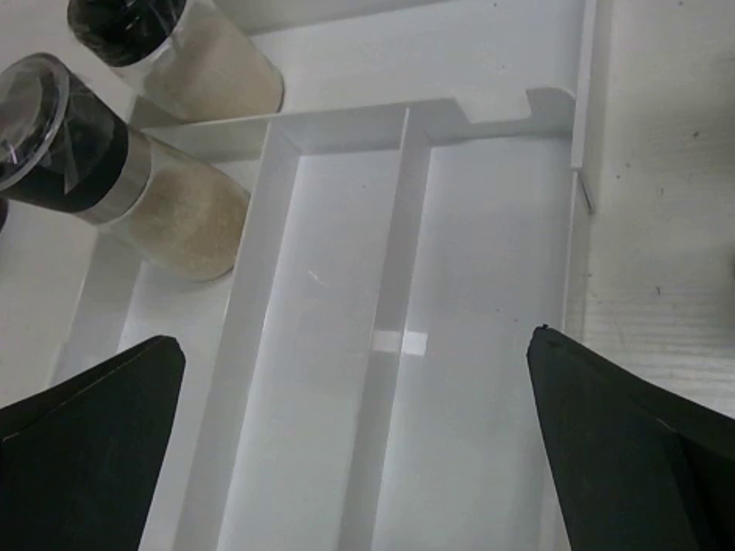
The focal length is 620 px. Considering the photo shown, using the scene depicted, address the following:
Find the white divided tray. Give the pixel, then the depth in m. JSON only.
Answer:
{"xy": [497, 403], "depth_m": 0.260}

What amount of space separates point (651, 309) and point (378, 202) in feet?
0.459

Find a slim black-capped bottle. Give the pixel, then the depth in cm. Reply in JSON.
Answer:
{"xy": [153, 21], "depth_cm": 28.8}

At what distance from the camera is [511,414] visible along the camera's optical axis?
25.6 cm

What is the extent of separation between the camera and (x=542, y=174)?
0.924 ft

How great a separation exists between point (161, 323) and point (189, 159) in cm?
10.0

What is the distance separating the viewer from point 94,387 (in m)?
0.107

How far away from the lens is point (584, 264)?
25.9cm

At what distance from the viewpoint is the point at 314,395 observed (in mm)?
299

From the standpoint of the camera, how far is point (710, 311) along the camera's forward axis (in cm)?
23.8

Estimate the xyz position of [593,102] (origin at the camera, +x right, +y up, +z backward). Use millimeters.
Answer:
(95, 73, -254)

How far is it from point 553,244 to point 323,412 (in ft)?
0.434

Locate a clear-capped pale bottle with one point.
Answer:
(92, 161)

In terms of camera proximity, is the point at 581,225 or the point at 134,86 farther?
the point at 134,86

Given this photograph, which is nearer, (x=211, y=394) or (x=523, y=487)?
(x=523, y=487)

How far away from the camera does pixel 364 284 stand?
0.306 metres

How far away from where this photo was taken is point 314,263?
323mm

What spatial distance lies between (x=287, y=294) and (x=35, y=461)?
0.238 meters

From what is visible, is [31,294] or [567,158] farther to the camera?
[31,294]

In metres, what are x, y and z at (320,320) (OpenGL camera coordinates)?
(-0.024, -0.023, -0.310)
